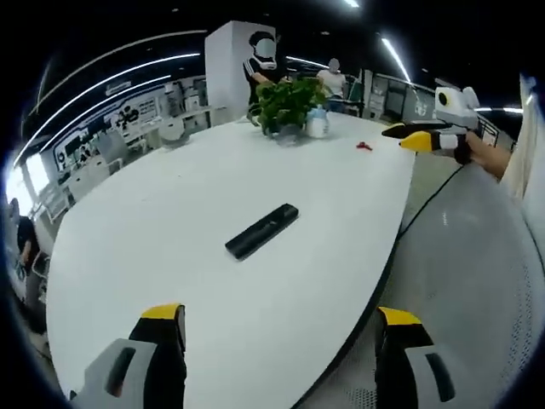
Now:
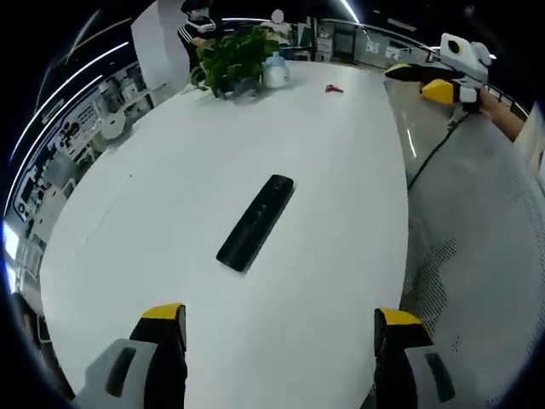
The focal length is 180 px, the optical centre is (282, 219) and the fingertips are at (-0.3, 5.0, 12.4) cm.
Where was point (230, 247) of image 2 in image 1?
[238, 242]
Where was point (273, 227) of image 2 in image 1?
[273, 238]
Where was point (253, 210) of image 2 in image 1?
[262, 222]
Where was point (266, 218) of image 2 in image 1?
[271, 230]
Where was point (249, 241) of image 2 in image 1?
[253, 241]
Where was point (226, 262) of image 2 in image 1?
[231, 249]
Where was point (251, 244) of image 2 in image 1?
[253, 243]
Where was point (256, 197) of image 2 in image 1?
[268, 215]
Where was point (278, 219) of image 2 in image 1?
[279, 234]
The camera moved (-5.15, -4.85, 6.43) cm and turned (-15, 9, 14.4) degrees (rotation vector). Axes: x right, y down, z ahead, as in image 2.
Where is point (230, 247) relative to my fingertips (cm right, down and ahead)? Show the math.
In image 1: (238, 242)
Lens distortion: small
Corrected for the turn = (238, 242) rotated by (15, -9, -14.4) degrees = (209, 209)
Disparity in y = 209 − 247 = -38 px
Pixels from centre = 209 − 219 = -10 px
Depth = (focal length × move down − pixels from centre × move ahead) ÷ disparity = (180 × (-4.85) − (-10) × 6.43) ÷ (-38) = (-873 − (-64.3)) ÷ (-38) = -808.7 ÷ (-38) = 21.3 cm
Right of the camera ≈ -6.4 cm
Down from the camera ≈ 3.5 cm
From the fingertips = (right, down, depth) − fingertips = (-6.4, 3.5, 21.3) − (-0.3, 5.0, 12.4) = (-6.1, -1.5, 8.9) cm
If I closed now, would that point be between the fingertips? no
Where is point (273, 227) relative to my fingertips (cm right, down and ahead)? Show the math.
In image 1: (273, 238)
Lens distortion: small
Corrected for the turn = (273, 238) rotated by (15, -9, -14.4) degrees = (243, 196)
Disparity in y = 196 − 227 = -31 px
Pixels from centre = 196 − 219 = -23 px
Depth = (focal length × move down − pixels from centre × move ahead) ÷ disparity = (180 × (-4.85) − (-23) × 6.43) ÷ (-31) = (-873 − (-147.89)) ÷ (-31) = -725.11 ÷ (-31) = 23.4 cm
Right of the camera = (x − centre x) × depth ÷ focal length = (273 − 282) × 23.4 ÷ 180 = -1.2 cm
Down from the camera = (y − centre y) × depth ÷ focal length = (227 − 219) × 23.4 ÷ 180 = 1.0 cm
From the fingertips = (right, down, depth) − fingertips = (-1.2, 1.0, 23.4) − (-0.3, 5.0, 12.4) = (-0.9, -4.0, 11.0) cm
If I closed now, would that point be between the fingertips? no
